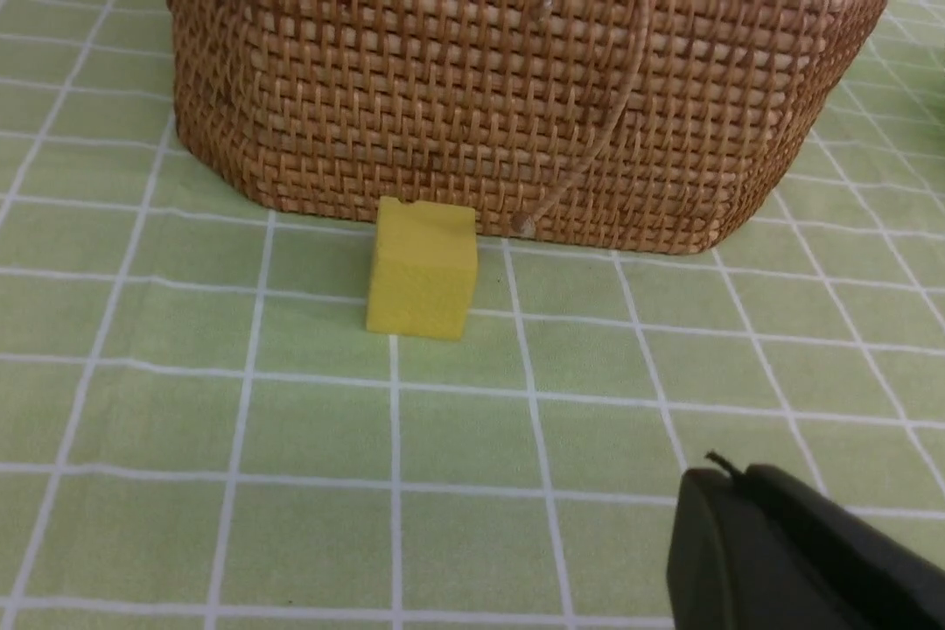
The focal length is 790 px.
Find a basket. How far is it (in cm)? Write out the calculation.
Position in the image: (599, 119)
Edge pixels: (177, 126), (810, 126)
Size in pixels = 810 - 177 = 633 px
Real size ≈ 25.2 cm
Distance from the camera = focal length · real size / size in pixels = 790 · 25.2 / 633 = 31.5 cm
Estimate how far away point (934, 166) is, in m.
0.446
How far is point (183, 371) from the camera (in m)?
0.246
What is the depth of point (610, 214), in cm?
32.0
